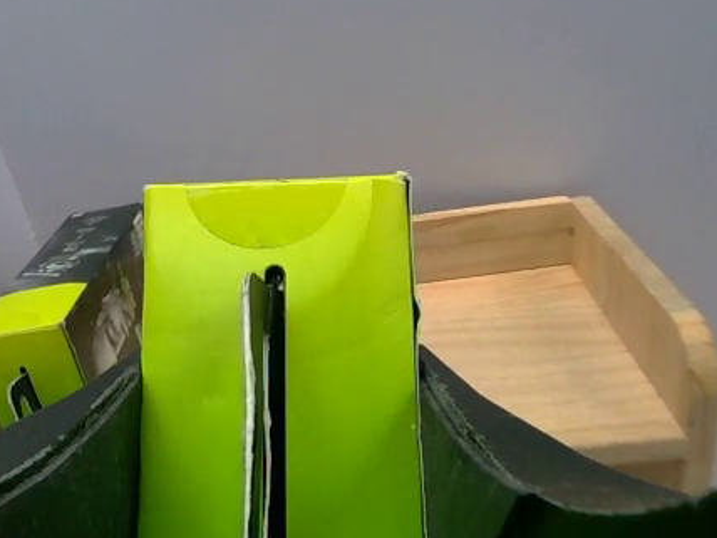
Of the spot at pixel <322, 532> and the spot at pixel <314, 98>, the shallower in depth is the spot at pixel <322, 532>.
Subtracting the depth of the spot at pixel <521, 483> from that of the spot at pixel <701, 223> gives 434 mm.
The spot at pixel <637, 91> appears at a camera distance of 467 mm.
The photo places the spot at pixel <243, 250> at a depth of 121 mm.
The spot at pixel <503, 518> appears at a camera distance of 74 mm.
